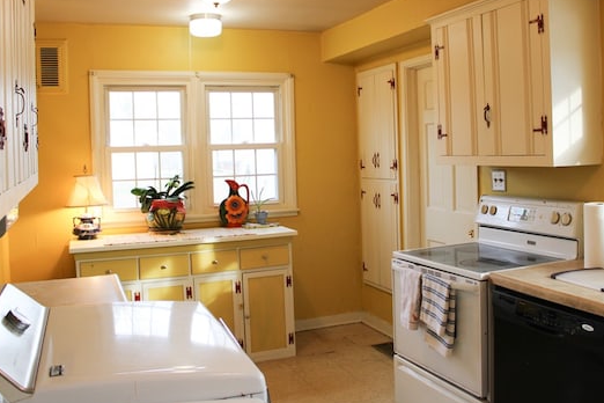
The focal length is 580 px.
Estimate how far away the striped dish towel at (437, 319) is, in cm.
277.7
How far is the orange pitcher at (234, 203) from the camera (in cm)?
448.0
